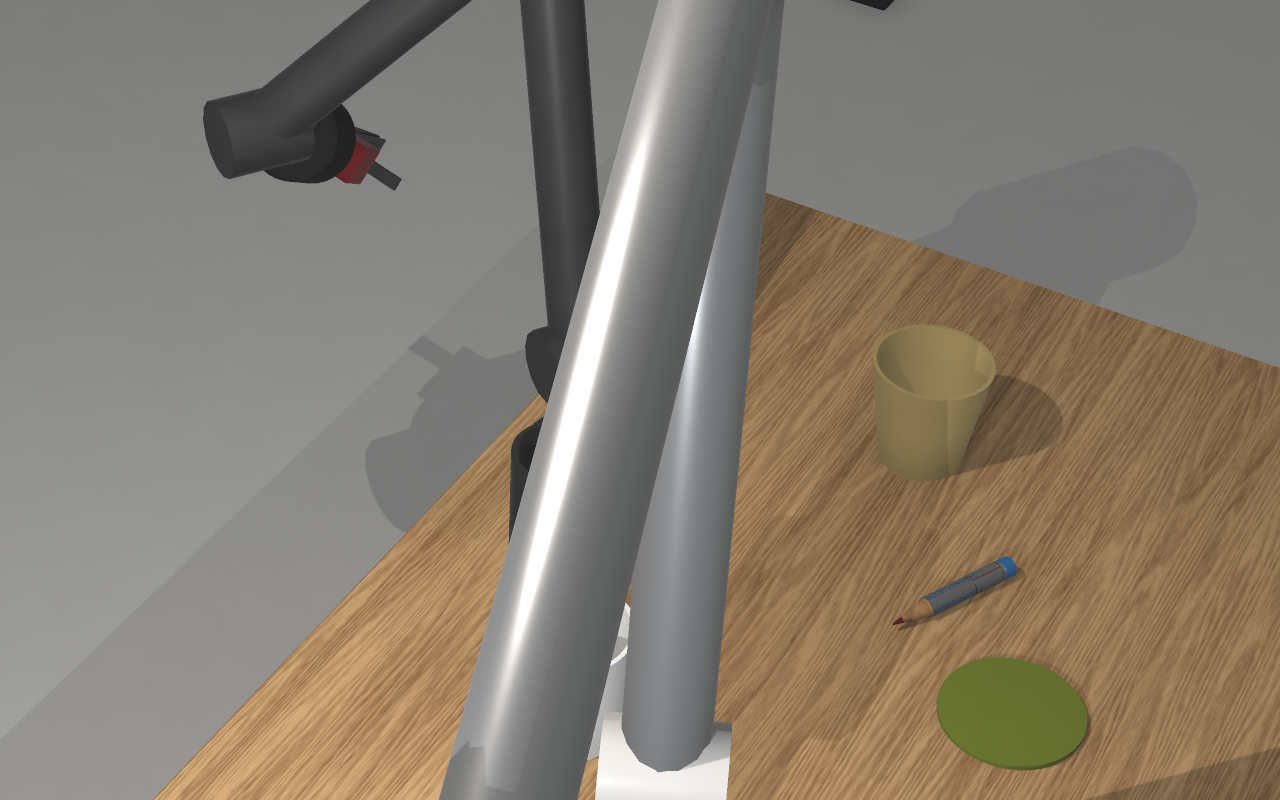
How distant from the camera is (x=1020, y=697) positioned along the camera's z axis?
166.2cm

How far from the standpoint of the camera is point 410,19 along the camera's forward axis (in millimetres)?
1635

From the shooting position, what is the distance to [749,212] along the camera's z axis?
1235 millimetres

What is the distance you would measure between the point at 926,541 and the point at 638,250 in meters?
0.776

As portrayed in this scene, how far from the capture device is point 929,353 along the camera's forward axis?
1850 mm

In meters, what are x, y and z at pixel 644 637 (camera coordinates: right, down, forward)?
(0.002, 0.129, 1.355)

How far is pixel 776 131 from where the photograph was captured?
3.376m

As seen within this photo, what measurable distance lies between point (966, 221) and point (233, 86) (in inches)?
39.59

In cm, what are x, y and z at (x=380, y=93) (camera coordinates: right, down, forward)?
(-35.3, -41.6, 339.8)

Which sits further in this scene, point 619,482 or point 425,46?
point 425,46

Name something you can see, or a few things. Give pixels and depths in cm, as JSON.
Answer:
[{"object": "coaster", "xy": [1011, 713], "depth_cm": 165.0}, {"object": "cup", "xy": [924, 422], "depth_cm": 179.0}]

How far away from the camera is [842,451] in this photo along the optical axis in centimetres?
185.8

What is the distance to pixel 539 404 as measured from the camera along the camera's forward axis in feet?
6.178

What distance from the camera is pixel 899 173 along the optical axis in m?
3.311

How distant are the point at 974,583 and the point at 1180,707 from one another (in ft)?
0.537

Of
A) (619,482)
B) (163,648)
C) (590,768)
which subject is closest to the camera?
(619,482)

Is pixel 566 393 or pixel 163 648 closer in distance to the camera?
pixel 566 393

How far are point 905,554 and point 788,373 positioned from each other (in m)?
0.216
